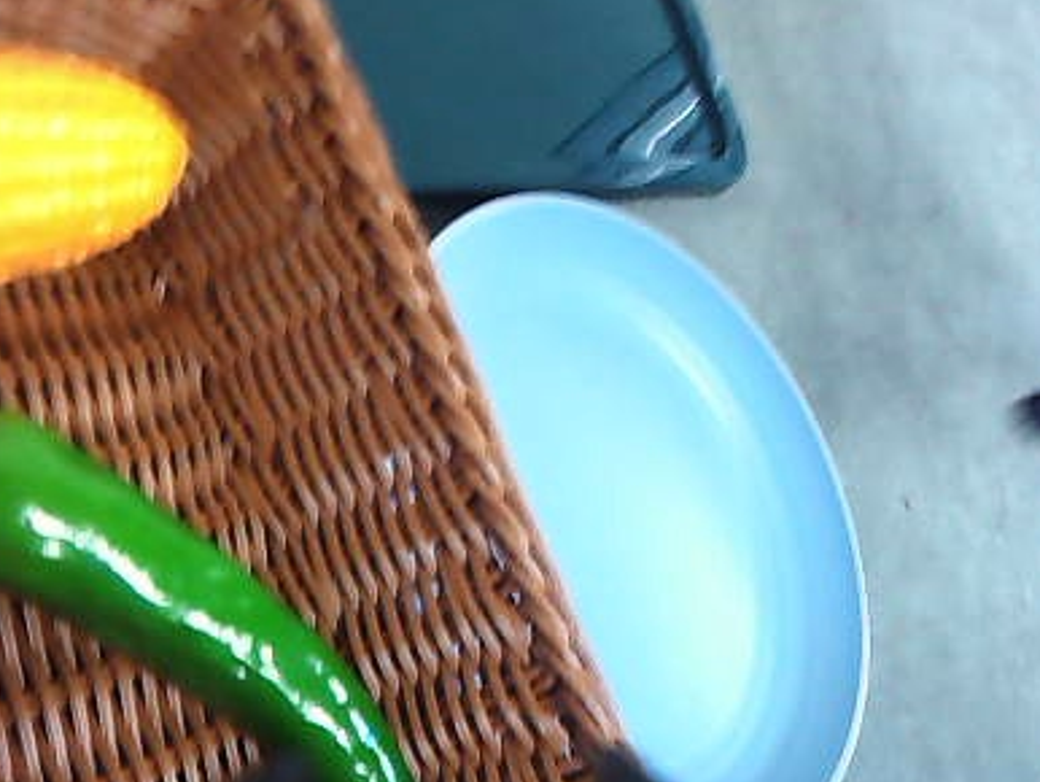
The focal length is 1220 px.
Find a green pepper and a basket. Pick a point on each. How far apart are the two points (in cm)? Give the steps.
Green pepper: at (9, 500), depth ≈ 21.9 cm
Basket: at (260, 357), depth ≈ 28.6 cm
Difference in the image plane ≈ 4.7 cm
Depth difference = 28.6 - 21.9 = 6.7 cm
Straight-line distance = √(difference in the image plane² + depth difference²) = √(4.7² + 6.7²) = 8.2 cm
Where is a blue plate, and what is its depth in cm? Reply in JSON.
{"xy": [666, 451], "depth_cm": 41.4}
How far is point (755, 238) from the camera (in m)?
0.494
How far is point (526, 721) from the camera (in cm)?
27.1
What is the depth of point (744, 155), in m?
0.503
